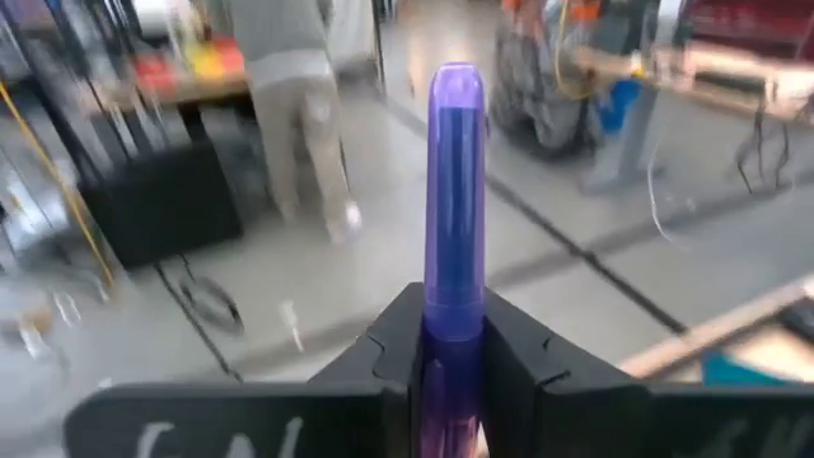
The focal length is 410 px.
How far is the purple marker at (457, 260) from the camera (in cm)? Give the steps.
Physical size ≈ 1.2 cm
Opposite edges: (425, 259), (484, 261)
Size in pixels = sqrt((484 - 425)^2 + (261 - 259)^2) = 59 px
Depth = focal length * physical size / size in pixels = 410 * 1.2 / 59 = 8.3 cm
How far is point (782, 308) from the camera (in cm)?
62.4
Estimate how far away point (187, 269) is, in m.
2.260
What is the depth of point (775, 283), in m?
1.952
